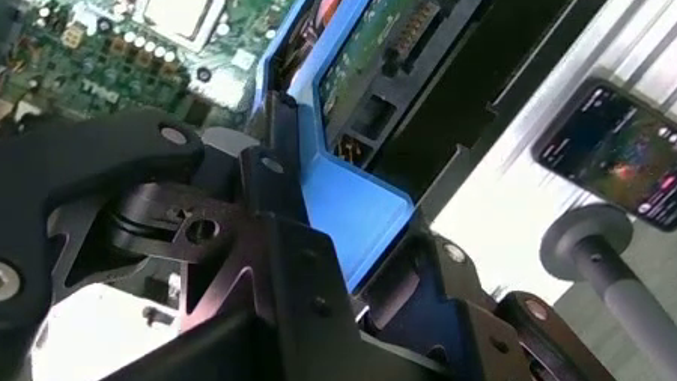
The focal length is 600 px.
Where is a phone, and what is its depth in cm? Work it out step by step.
Pixel: (614, 145)
Edges: (609, 200), (661, 113)
Size in the image = √((661 − 609)² + (200 − 113)²) = 101 px
Real size ≈ 7.9 cm
Distance from the camera = focal length × real size / size in the image = 600 × 7.9 / 101 = 46.9 cm
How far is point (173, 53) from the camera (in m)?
0.411
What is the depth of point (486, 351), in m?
0.092
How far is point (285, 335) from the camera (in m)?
0.075
